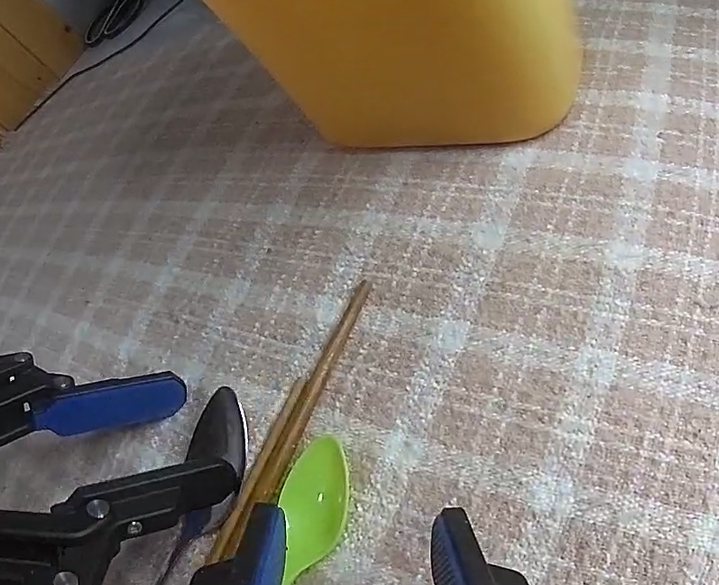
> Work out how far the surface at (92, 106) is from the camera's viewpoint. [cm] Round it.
44 cm.
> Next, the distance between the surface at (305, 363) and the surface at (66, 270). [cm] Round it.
20 cm.
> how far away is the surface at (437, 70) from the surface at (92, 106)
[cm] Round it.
38 cm.
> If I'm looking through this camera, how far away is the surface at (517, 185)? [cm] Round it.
20 cm.
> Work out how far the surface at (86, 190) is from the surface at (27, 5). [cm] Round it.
38 cm.
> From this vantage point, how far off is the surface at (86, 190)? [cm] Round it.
35 cm.
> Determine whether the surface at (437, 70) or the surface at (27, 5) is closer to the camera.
The surface at (437, 70).
